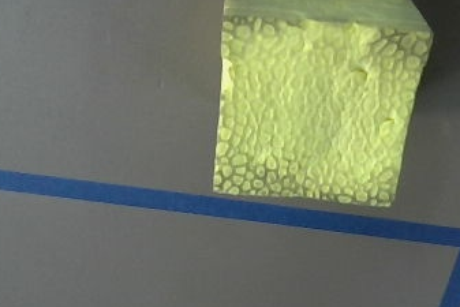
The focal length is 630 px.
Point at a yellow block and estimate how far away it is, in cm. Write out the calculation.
Pixel: (318, 83)
Edges: (221, 75), (416, 92)
Size in pixels = sqrt((416 - 221)^2 + (92 - 75)^2) = 196 px
True size ≈ 5.6 cm
Depth = focal length * true size / size in pixels = 630 * 5.6 / 196 = 18.0 cm
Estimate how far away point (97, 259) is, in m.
0.284
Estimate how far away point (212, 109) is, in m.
0.253
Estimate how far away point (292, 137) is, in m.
0.189
